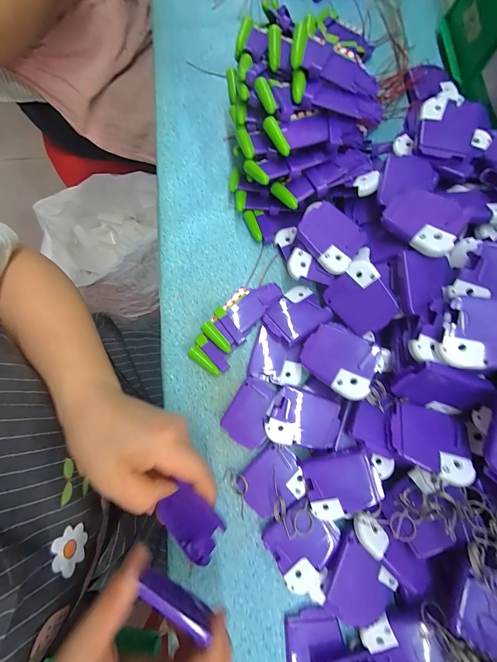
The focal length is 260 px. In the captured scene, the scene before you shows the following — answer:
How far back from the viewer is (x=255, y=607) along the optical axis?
9.27 inches

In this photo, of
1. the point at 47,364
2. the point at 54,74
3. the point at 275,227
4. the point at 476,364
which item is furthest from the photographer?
the point at 54,74

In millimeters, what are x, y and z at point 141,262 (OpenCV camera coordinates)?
(-261, -167, 643)

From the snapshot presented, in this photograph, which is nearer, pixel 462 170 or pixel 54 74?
pixel 462 170

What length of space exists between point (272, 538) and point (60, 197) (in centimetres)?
82.8

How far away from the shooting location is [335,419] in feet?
0.790

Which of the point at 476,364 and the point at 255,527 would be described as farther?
the point at 255,527

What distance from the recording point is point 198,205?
12.13 inches

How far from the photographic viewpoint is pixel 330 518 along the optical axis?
0.747 feet

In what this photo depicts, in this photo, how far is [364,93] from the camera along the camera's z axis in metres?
0.249

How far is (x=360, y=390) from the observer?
8.60 inches

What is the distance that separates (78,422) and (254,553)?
0.640 feet

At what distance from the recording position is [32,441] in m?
0.198

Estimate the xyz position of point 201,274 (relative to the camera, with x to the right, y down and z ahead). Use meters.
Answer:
(-0.052, -0.062, 0.292)

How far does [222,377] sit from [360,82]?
31.0 cm

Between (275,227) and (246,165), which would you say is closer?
(246,165)

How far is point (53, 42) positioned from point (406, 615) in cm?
87.5

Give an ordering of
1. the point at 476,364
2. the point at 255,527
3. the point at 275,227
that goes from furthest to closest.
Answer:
the point at 275,227 → the point at 255,527 → the point at 476,364

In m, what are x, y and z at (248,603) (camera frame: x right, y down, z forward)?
(0.000, 0.243, 0.236)

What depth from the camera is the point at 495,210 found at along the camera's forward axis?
22.7cm

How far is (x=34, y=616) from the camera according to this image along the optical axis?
0.584 ft

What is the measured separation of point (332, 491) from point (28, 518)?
23.4 centimetres

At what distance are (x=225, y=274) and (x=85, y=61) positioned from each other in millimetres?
518
